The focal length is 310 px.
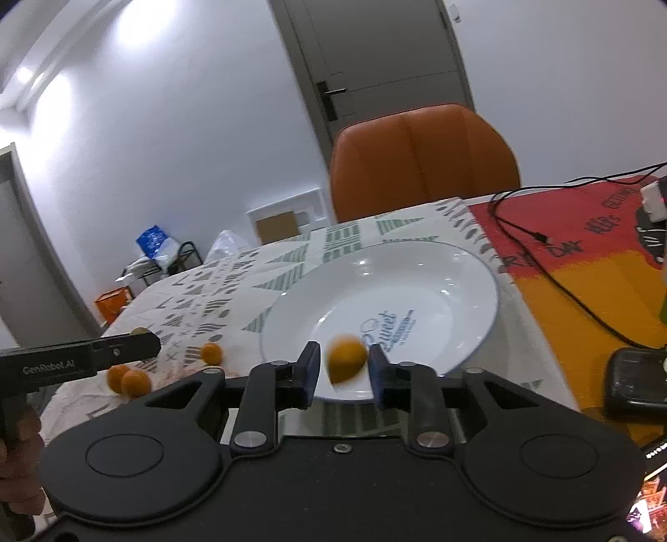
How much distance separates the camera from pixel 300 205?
171.9cm

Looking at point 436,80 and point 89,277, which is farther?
point 89,277

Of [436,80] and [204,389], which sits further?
[436,80]

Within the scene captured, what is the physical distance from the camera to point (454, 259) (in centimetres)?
28.1

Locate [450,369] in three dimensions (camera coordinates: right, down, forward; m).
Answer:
(0.064, 0.056, 0.173)

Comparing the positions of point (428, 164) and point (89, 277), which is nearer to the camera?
point (428, 164)

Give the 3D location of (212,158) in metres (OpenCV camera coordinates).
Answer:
(-0.762, -0.684, 1.619)

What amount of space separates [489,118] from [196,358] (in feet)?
5.172

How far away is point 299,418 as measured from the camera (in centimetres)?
21.8

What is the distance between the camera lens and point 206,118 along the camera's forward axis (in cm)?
150.0

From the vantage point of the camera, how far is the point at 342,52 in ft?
4.288

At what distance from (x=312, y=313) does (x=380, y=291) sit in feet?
0.240

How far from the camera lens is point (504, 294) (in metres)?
0.242

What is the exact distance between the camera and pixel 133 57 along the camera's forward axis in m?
1.256

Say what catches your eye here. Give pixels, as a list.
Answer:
- black cable [542,271]

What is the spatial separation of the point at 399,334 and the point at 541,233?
0.242 m

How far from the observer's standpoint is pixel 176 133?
5.042ft

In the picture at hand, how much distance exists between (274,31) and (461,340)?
5.754 ft
